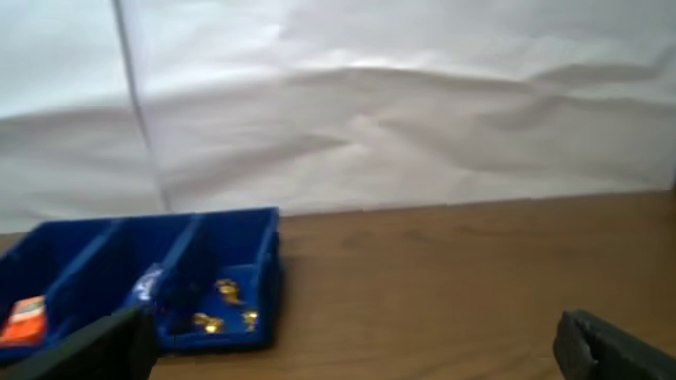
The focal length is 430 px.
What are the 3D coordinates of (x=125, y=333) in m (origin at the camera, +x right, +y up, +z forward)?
(-0.042, -0.028, 0.088)

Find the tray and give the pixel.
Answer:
(114,282)

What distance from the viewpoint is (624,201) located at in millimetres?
642

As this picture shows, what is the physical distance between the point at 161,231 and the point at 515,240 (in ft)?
1.51

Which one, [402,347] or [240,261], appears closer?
[402,347]

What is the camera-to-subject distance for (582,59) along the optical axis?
57.1 centimetres

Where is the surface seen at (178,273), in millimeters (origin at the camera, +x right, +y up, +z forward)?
(-162, -85, 451)

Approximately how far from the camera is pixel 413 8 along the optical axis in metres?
0.55

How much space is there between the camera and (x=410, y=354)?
0.41 meters

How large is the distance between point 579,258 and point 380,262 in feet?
0.82

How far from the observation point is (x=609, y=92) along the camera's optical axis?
0.59m

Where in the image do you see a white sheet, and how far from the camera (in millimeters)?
[404, 83], 590 millimeters

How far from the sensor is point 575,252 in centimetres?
53.5

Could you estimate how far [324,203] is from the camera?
673mm

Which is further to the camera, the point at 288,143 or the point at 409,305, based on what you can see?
the point at 288,143

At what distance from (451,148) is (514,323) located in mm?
280

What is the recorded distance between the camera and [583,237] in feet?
1.85

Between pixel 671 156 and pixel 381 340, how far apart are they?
21.84 inches

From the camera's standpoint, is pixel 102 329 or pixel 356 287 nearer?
pixel 102 329
